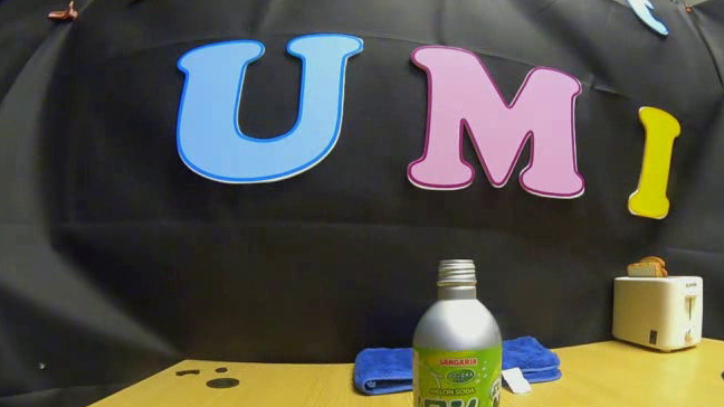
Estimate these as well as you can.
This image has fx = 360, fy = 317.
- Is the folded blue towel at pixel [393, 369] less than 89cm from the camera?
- Yes.
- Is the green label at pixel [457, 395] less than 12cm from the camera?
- No.
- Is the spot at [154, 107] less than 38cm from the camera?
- No.
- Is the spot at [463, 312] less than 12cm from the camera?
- No.
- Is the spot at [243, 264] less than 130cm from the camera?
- Yes.
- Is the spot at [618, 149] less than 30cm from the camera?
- No.
